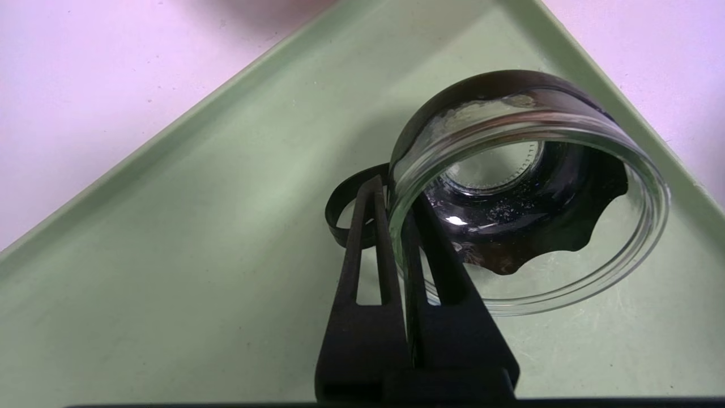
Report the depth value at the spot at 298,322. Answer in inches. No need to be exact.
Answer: Around 6 inches.
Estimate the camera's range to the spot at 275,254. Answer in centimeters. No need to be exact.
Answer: Depth: 16 centimeters.
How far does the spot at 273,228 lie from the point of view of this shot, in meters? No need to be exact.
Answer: The spot at 273,228 sits about 0.16 meters away.
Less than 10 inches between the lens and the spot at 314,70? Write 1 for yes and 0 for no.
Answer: 1
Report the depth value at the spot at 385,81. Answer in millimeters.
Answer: Somewhere near 166 millimeters.
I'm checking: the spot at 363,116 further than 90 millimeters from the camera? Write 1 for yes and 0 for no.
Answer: 1
